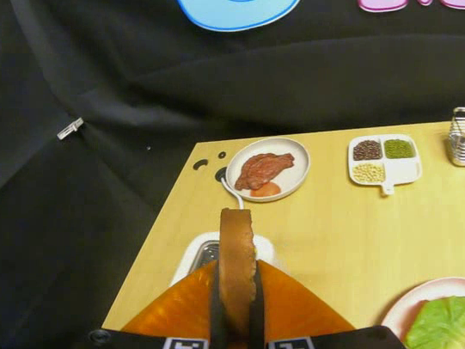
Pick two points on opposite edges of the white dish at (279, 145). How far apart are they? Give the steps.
Physical size ≈ 19.6 cm
Edge pixels: (226, 169), (308, 169)
Apparent size = 308 - 226 = 82 px
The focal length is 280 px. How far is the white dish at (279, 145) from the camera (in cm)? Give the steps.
Distance from the camera = focal length · physical size / apparent size = 280 · 19.6 / 82 = 66.9 cm
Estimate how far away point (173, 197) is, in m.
0.697
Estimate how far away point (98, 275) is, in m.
0.739
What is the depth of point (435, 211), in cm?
42.3
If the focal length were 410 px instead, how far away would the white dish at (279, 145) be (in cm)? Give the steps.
Distance from the camera = focal length · physical size / apparent size = 410 · 19.6 / 82 = 98.0 cm
